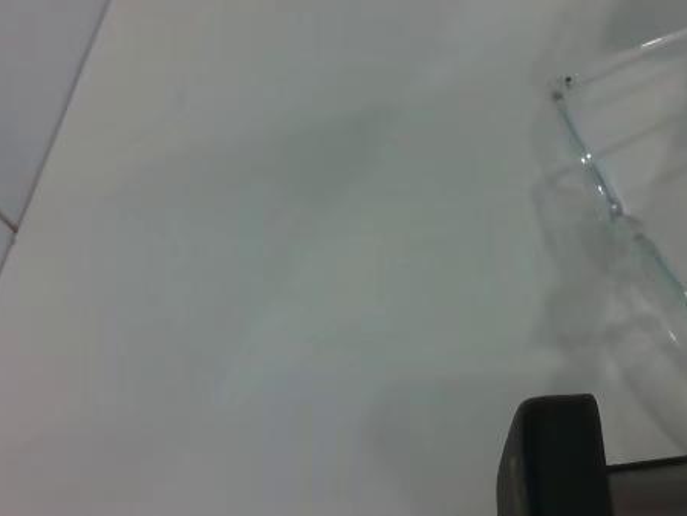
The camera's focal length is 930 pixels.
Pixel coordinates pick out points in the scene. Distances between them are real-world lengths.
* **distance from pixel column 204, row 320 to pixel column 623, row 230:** 178 millimetres
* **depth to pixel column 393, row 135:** 434 millimetres
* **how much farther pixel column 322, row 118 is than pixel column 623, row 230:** 106 millimetres
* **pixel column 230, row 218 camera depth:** 440 millimetres
